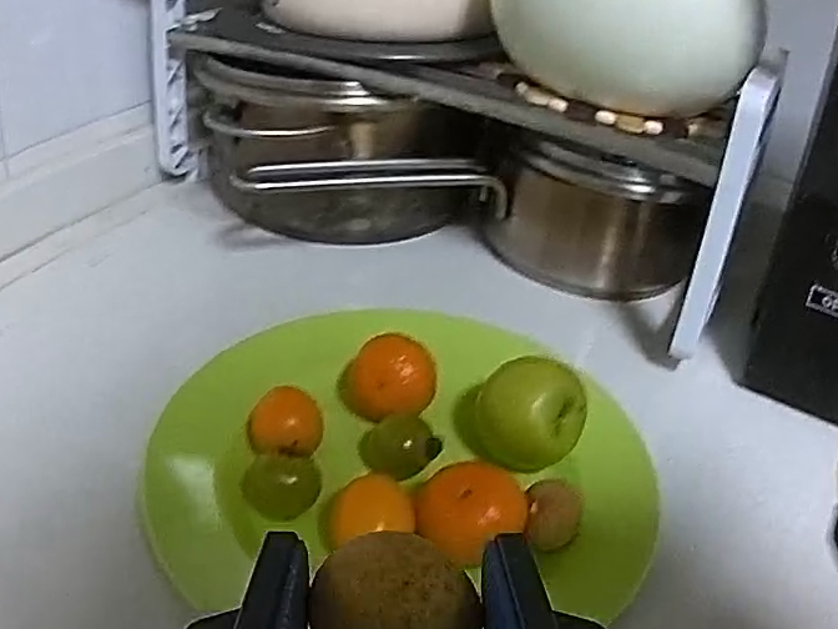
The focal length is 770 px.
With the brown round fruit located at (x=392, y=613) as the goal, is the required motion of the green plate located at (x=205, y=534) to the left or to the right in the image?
Right.

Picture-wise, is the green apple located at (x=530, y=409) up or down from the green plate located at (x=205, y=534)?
Up.

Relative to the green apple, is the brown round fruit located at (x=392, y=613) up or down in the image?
Down.

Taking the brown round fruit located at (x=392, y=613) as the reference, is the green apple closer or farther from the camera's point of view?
Farther.

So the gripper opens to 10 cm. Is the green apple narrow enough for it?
Yes.

